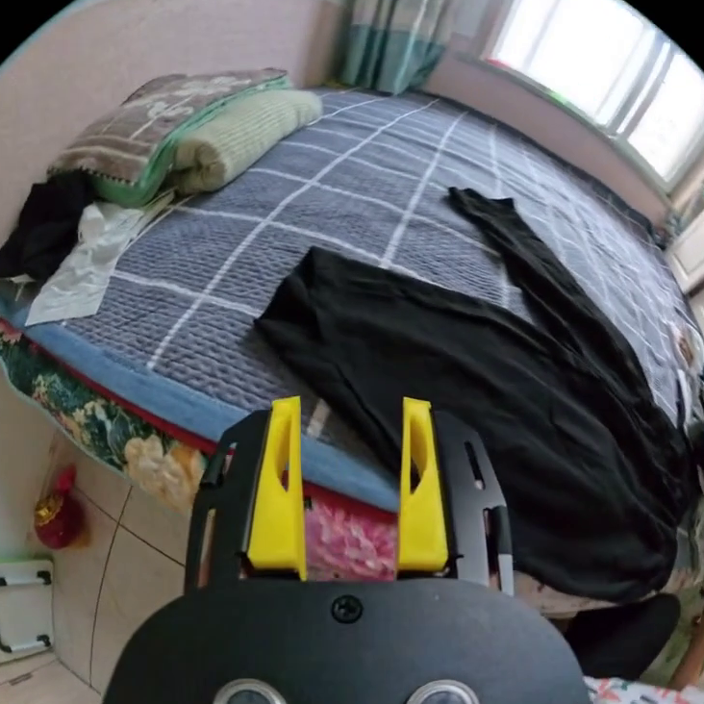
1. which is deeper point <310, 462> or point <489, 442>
point <489, 442>
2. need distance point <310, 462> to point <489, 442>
15.8 cm
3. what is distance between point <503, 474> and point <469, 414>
6.4 cm
